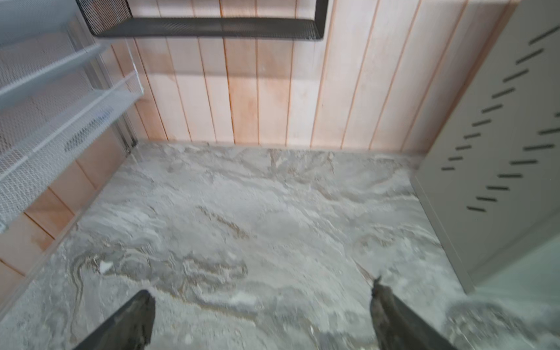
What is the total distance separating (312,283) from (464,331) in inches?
7.57

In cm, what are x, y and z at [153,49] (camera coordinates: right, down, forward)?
(-27.1, -25.1, 44.6)

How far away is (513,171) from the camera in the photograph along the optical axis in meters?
0.28

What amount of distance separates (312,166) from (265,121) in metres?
0.16

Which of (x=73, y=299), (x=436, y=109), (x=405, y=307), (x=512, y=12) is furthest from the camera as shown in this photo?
(x=436, y=109)

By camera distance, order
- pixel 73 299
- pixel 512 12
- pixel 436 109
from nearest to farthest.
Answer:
pixel 73 299, pixel 512 12, pixel 436 109

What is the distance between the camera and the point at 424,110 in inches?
20.54

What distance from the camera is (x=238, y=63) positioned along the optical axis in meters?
0.46

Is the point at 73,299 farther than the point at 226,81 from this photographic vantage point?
No

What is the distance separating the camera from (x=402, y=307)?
3.20 inches

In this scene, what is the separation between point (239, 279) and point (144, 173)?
0.32 meters

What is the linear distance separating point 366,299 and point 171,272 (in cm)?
28.8

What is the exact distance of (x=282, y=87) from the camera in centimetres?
49.5

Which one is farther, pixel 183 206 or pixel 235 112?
pixel 235 112

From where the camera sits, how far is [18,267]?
1.104 ft

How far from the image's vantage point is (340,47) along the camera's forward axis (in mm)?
444

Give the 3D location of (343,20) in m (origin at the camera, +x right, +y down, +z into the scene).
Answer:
(0.114, -0.266, 0.415)

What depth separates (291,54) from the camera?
45.3 cm

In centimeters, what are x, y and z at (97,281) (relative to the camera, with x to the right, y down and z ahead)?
(-28.0, 15.1, 31.4)

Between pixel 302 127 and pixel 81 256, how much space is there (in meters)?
0.50

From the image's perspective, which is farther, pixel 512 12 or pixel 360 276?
pixel 512 12

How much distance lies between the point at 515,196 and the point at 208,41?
525 millimetres

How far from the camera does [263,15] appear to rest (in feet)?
1.34
